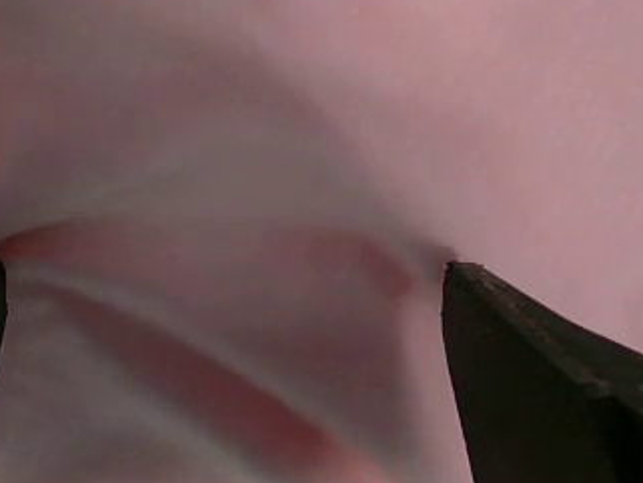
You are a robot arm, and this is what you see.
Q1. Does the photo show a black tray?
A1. no

Q2. What's the spatial distance between the point at (97,271) and the point at (37,397)? Use centimetres.
A2. 3.1 cm

Q3. Where in the image do you see the cloth, and how far from the camera (in centimetres)? Answer "None" if you can't see it.
A3. (423,3), 14.4 cm

